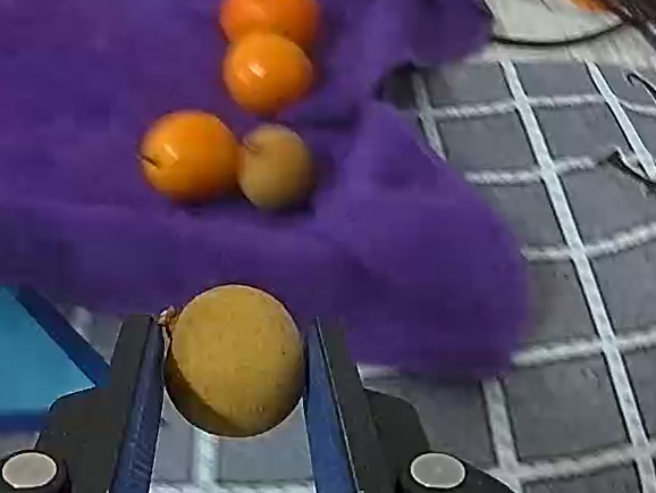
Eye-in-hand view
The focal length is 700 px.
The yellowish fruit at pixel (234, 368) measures 0.9 inches across.
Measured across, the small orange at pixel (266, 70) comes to 1.3 inches.
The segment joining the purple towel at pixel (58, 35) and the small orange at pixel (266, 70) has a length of 4.8 inches.
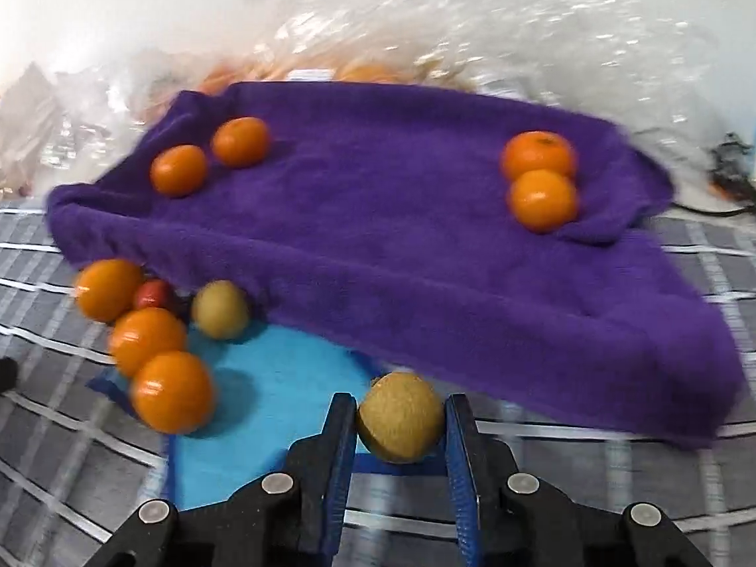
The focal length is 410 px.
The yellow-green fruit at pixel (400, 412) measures 0.9 inches across.
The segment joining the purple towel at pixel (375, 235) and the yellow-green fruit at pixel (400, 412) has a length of 4.8 inches.
